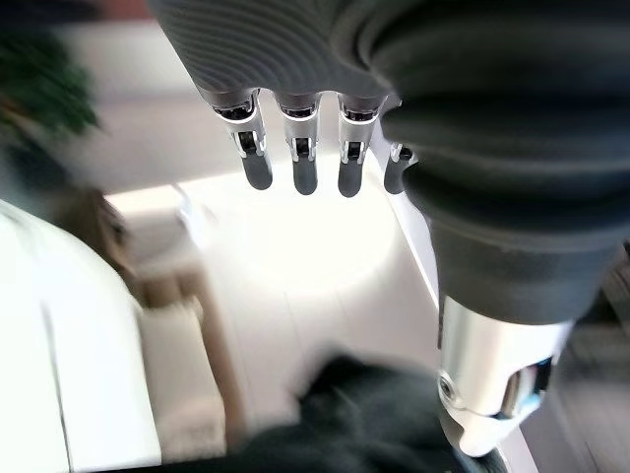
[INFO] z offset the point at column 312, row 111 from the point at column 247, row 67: 7 centimetres
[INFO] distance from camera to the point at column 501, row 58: 4 centimetres
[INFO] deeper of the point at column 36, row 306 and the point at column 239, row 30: The point at column 36, row 306
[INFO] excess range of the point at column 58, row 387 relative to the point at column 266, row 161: 61 centimetres
